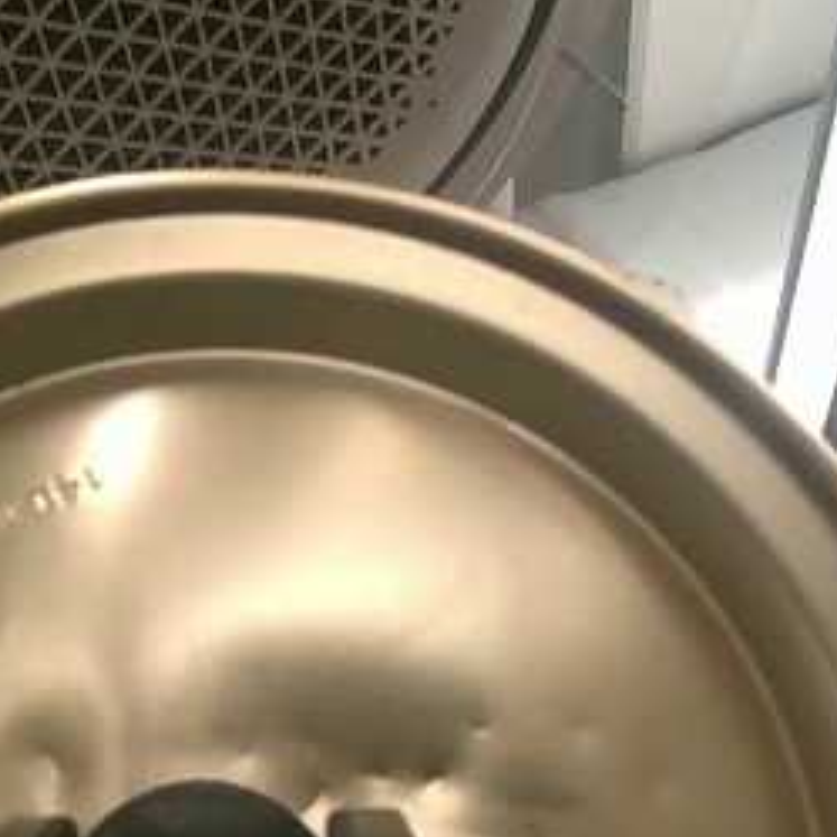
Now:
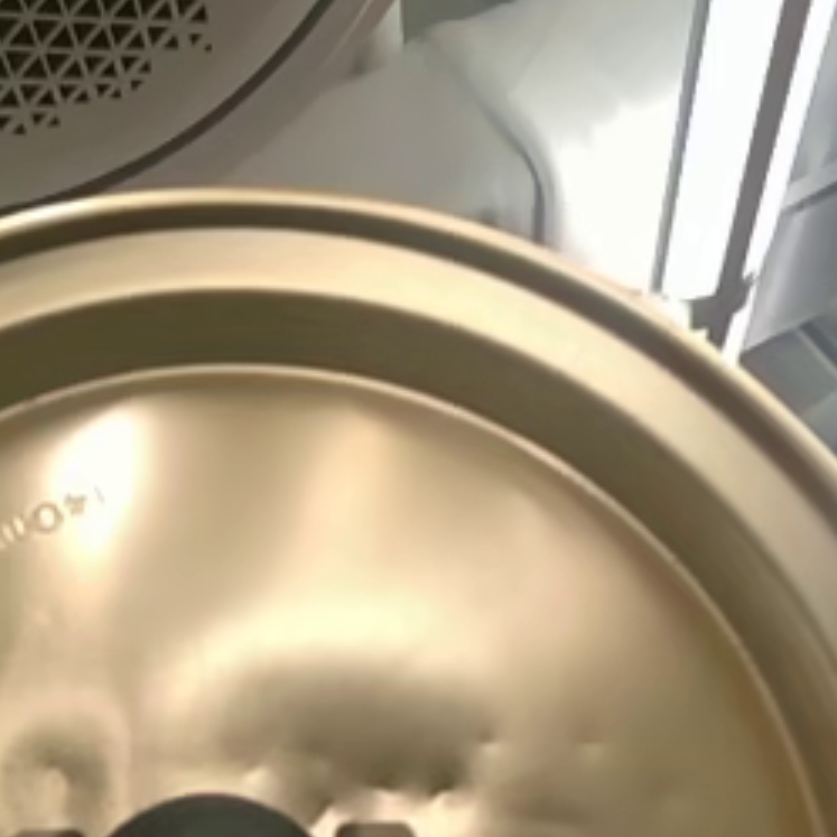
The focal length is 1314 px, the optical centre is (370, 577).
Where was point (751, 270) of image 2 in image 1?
out of view
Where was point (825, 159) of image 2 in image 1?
out of view
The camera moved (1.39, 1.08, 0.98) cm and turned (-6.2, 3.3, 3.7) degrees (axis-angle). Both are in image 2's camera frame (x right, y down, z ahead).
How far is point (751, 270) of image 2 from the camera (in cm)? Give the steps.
Same point in image 1: out of view, so can't triangulate
Depth ≈ 209.1 cm
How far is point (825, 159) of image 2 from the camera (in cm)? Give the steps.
Same point in image 1: out of view, so can't triangulate
Depth ≈ 215.1 cm
